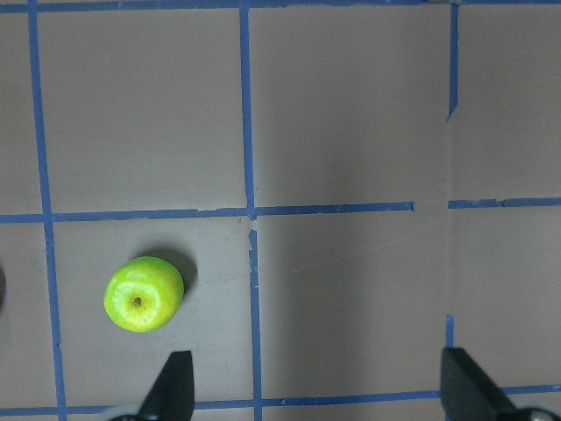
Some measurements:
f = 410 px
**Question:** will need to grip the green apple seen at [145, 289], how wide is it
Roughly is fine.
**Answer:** Close to 0.08 meters.

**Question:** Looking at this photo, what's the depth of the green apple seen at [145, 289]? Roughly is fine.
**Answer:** The depth is 0.42 meters.

